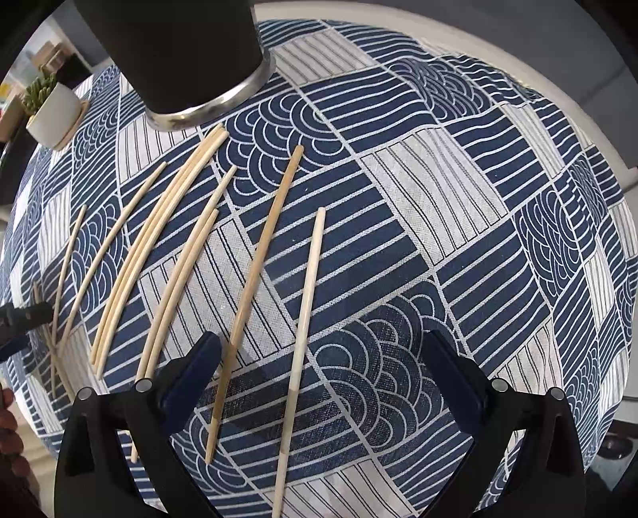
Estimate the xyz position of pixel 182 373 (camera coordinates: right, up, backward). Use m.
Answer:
(-0.049, -0.039, -0.073)

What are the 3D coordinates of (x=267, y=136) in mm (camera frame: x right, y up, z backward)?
(-31, 79, -133)

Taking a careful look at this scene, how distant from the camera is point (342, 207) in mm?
124

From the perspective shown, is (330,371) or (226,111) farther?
(226,111)

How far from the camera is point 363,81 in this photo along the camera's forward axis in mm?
140

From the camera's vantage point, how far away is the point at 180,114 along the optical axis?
130 mm

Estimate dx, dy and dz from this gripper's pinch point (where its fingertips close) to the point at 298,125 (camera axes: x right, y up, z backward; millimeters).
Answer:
(-13, 123, -5)

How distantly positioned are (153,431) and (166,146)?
17.1cm

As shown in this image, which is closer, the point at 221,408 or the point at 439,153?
the point at 221,408

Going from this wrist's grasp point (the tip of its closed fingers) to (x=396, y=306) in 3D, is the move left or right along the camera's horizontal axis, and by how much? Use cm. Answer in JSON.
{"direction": "right", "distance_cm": 3.7}

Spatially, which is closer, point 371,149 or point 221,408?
point 221,408

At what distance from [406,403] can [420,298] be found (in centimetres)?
5.6

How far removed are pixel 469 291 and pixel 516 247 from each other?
51 mm

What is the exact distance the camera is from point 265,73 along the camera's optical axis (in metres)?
0.141

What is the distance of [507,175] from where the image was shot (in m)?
0.125

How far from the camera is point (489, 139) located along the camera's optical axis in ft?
0.427

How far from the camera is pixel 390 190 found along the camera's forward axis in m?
0.125

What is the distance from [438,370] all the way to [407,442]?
0.054m

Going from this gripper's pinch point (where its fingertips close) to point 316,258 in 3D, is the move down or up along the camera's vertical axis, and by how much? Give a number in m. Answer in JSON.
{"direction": "up", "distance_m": 0.040}

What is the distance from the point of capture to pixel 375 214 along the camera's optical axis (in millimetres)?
123

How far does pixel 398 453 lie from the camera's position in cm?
10.0

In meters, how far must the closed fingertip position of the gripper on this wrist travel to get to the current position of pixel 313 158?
0.097

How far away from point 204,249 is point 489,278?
16.0cm

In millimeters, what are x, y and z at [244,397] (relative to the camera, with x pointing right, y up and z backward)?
(-38, -68, -109)

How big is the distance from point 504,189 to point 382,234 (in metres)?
0.099
